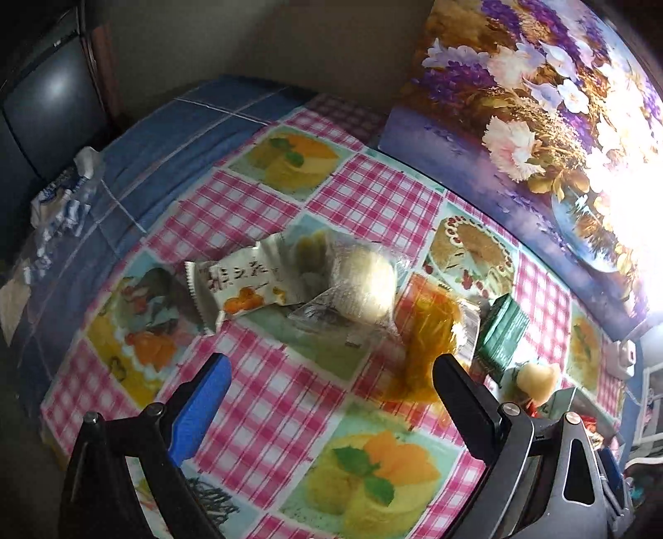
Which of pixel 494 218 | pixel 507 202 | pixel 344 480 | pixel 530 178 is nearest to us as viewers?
pixel 344 480

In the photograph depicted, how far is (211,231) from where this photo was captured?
0.229 meters

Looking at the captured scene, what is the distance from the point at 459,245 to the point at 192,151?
1.185ft

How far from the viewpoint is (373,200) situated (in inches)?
10.40

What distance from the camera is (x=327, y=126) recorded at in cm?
31.7

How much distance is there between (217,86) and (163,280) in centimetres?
45.4

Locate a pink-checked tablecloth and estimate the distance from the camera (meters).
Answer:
(269, 394), 0.177 meters

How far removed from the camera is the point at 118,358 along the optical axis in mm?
167

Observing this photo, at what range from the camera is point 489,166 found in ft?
0.784

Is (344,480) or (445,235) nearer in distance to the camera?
(344,480)

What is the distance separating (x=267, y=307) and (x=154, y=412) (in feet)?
0.477

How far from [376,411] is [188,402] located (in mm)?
150

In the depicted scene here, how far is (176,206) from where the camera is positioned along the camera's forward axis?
238 millimetres

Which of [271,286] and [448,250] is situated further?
[448,250]

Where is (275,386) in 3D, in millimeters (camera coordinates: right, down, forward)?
(-42, 78, 181)

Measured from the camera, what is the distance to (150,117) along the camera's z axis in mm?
323

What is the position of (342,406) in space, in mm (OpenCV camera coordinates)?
(10, 93, 180)

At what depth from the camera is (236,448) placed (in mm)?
156
